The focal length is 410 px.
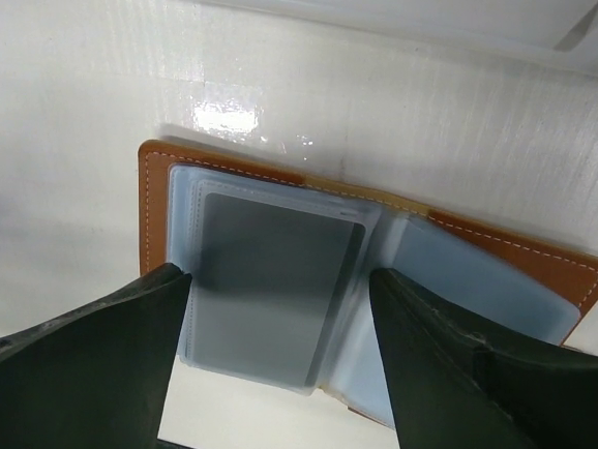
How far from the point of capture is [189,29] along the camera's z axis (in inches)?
4.98

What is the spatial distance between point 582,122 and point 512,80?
0.02 meters

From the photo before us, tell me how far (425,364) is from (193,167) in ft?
0.31

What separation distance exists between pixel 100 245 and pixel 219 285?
0.06 metres

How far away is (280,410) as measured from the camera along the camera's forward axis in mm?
208

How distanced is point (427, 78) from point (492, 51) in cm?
1.8

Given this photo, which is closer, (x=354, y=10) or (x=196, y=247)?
(x=354, y=10)

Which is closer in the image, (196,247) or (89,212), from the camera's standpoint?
(196,247)

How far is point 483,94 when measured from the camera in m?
0.12

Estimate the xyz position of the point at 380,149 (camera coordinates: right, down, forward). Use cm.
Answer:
(2.6, -2.4, 13.3)

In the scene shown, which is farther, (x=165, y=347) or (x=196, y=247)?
(x=196, y=247)

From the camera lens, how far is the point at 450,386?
0.268ft

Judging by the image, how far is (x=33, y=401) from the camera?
5.8cm

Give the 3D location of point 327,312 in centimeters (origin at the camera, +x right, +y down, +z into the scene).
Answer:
(1.1, 3.3, 15.3)

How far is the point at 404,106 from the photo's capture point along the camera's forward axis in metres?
0.12

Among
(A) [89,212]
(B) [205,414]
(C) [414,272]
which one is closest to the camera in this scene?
(C) [414,272]

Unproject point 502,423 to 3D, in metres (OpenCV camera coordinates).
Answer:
(0.031, 0.031, 0.063)

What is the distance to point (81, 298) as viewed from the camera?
197 millimetres

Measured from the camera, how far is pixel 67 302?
201 millimetres

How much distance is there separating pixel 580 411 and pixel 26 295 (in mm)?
236

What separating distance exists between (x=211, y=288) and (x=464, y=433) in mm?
104

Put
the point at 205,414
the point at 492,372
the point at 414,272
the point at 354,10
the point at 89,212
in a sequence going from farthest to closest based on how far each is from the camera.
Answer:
the point at 205,414 > the point at 89,212 > the point at 414,272 > the point at 354,10 > the point at 492,372

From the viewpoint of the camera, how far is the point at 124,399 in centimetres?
9.2
